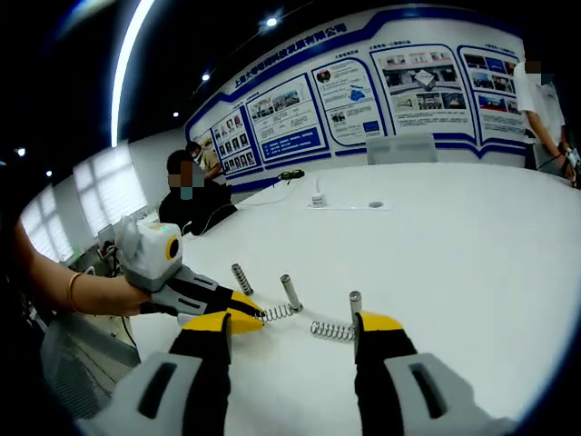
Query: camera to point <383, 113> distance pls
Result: 1.65 m.
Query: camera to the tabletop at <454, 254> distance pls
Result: 0.22 m.
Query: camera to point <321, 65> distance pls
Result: 1.68 m.
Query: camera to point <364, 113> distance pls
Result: 1.76 m.
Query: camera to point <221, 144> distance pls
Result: 3.38 m.
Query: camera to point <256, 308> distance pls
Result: 0.22 m.
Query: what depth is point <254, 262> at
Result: 0.38 m.
